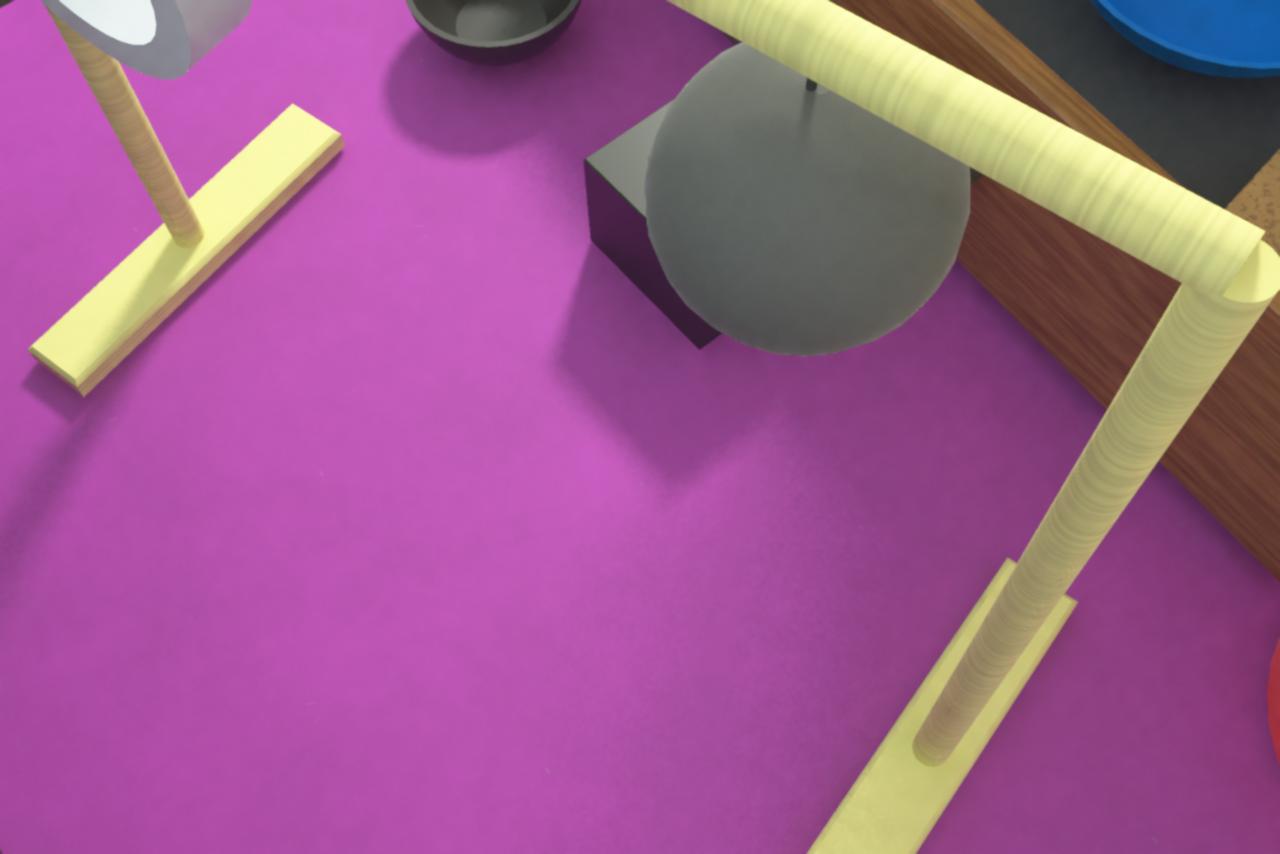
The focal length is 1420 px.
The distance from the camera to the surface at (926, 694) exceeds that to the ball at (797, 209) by 25 cm.
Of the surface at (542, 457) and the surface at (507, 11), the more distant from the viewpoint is the surface at (507, 11).
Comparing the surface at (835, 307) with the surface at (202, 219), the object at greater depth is the surface at (202, 219).
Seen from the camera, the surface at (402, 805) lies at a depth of 51 cm.
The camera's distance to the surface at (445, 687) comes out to 53 cm.
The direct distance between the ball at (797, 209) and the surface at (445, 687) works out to 32 cm.
